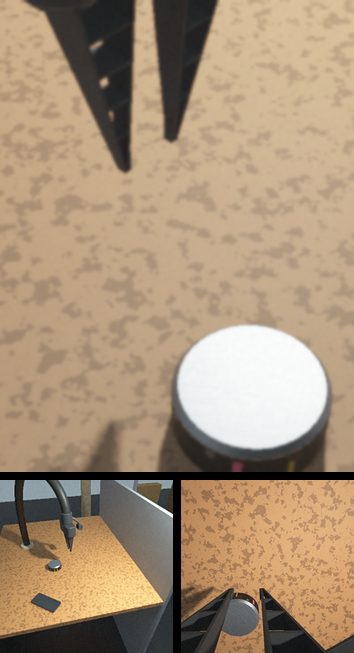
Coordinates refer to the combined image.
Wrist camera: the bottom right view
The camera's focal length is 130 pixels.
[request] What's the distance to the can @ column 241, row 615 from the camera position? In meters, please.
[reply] About 0.243 m
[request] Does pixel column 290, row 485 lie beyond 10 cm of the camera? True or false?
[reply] True
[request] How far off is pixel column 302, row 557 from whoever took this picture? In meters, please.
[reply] About 0.262 m
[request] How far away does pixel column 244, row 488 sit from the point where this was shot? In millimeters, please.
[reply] About 220 mm
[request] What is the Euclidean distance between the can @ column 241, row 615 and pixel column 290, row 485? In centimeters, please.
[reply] About 25.3 cm
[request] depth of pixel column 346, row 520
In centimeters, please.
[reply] About 25.1 cm
